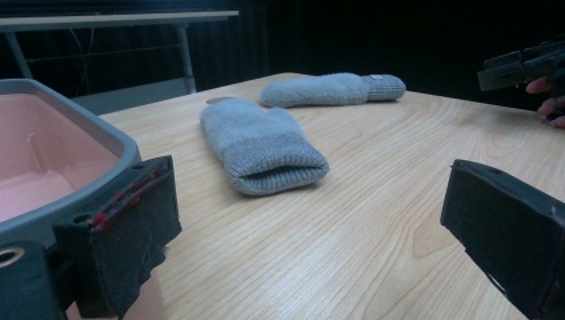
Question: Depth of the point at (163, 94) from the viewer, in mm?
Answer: 1639

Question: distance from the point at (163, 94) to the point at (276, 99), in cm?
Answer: 140.5

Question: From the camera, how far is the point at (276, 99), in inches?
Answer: 17.2

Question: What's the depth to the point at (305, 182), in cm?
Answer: 23.9

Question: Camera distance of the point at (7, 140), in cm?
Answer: 25.8

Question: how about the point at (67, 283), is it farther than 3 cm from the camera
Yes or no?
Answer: Yes.

